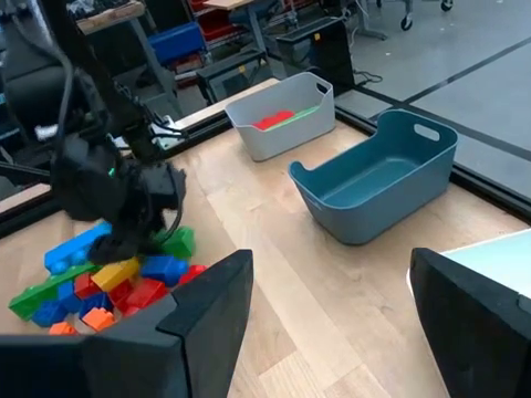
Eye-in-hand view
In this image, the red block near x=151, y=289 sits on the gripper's left.
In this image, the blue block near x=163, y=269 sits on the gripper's left.
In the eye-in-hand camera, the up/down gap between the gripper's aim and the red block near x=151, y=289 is 20.0 cm down.
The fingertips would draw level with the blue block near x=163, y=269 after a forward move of 29.0 cm.
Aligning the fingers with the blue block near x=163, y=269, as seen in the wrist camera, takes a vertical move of 17.8 cm down.
